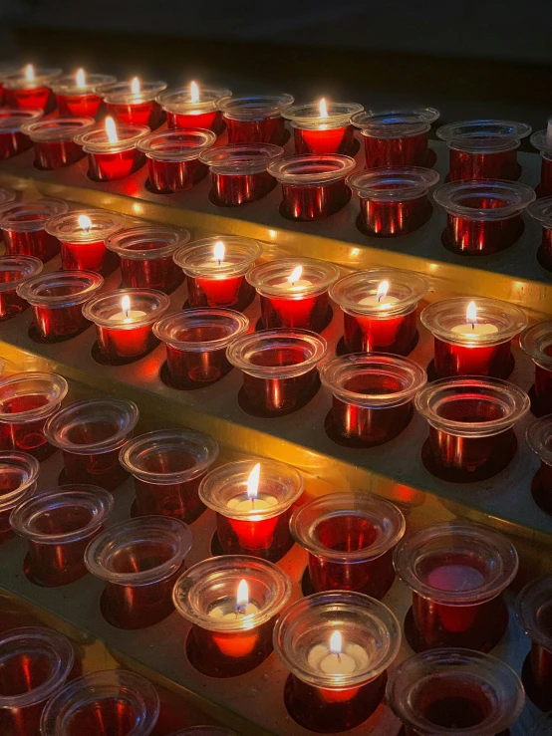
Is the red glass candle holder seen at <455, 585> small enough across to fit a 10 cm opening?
Yes.
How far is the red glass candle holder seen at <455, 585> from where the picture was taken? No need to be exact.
84 cm.
